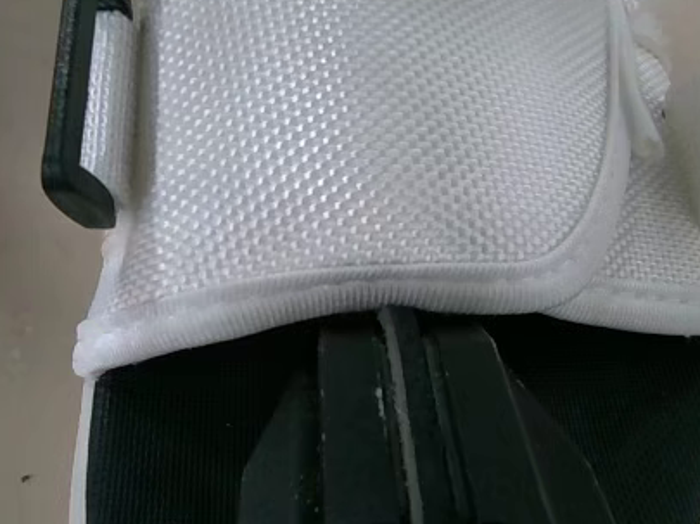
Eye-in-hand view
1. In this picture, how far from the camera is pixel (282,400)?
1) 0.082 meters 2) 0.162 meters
1
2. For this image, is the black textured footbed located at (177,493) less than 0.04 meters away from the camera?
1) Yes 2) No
2
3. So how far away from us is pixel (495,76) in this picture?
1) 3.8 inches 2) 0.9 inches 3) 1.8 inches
1
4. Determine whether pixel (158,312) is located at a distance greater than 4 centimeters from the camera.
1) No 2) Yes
2
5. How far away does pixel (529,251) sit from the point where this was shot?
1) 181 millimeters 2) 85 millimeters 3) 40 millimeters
2
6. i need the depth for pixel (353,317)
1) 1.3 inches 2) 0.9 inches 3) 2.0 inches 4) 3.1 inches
4
